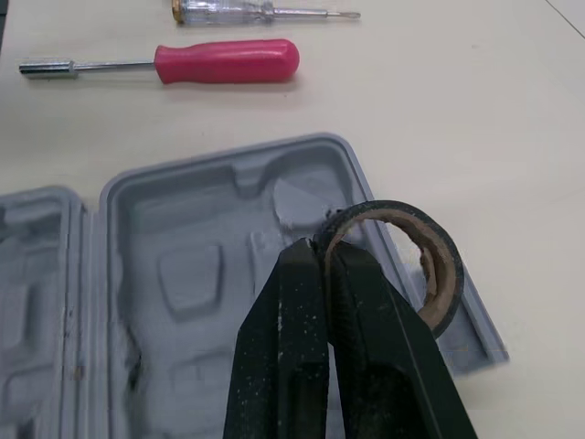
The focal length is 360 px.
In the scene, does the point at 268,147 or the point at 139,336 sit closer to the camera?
the point at 139,336

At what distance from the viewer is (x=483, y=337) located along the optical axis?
121mm

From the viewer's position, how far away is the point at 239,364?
2.38 inches

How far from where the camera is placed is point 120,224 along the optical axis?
163 millimetres

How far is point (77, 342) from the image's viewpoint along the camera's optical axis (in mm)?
133

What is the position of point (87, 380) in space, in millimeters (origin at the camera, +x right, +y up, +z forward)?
(-75, -58, 128)

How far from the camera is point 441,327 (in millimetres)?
89

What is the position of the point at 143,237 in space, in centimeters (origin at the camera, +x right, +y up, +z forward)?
(-7.1, -0.7, 16.8)

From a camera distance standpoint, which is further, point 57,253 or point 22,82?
point 22,82

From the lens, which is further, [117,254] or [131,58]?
[131,58]

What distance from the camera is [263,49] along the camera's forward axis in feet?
0.685

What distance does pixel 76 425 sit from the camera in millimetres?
121

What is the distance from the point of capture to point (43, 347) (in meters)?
0.141

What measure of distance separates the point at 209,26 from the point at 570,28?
27.2 cm

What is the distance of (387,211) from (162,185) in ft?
0.402

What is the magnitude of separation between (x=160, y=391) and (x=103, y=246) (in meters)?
0.065

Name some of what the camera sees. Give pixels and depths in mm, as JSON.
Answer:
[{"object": "tape roll", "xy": [441, 266], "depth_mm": 89}]
